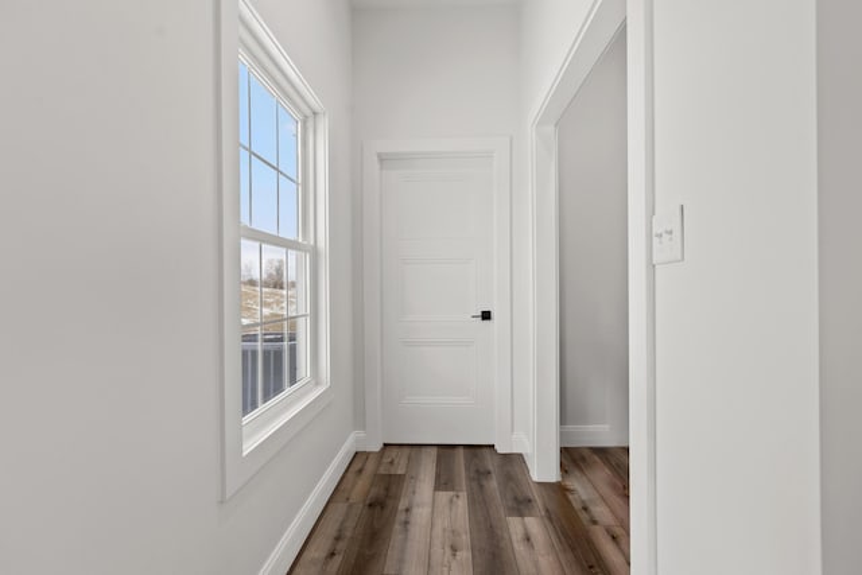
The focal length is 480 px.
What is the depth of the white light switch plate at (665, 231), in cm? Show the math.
Opposite edges: (668, 208), (667, 264)
Physical span ≈ 12.3 cm
Apparent span = sqrt((668 - 667)^2 + (264 - 208)^2) = 56 px
Depth = focal length * physical span / apparent span = 480 * 12.3 / 56 = 105.4 cm
